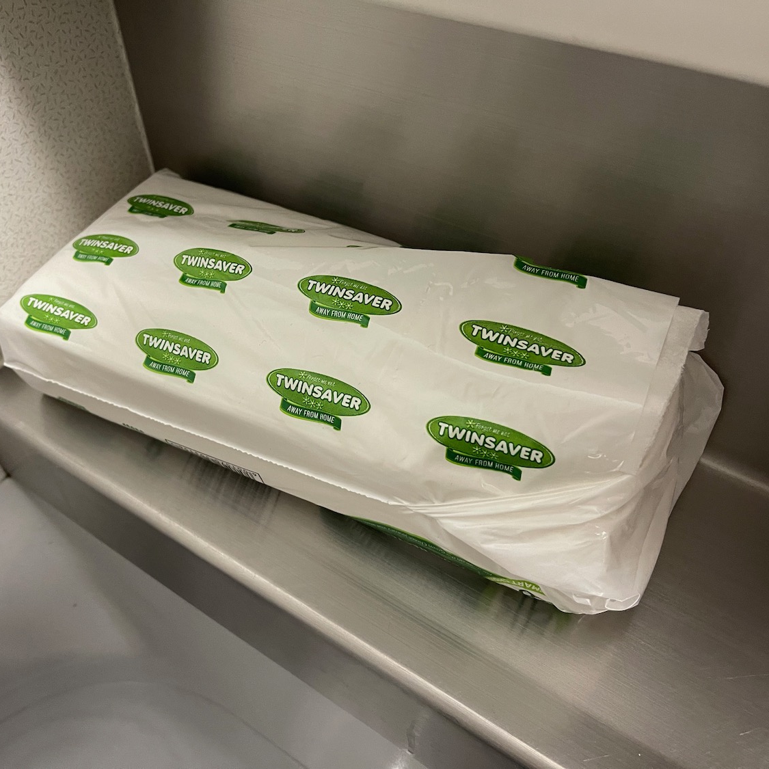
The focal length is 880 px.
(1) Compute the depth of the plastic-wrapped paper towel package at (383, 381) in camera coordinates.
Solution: 0.300 m, roughly.
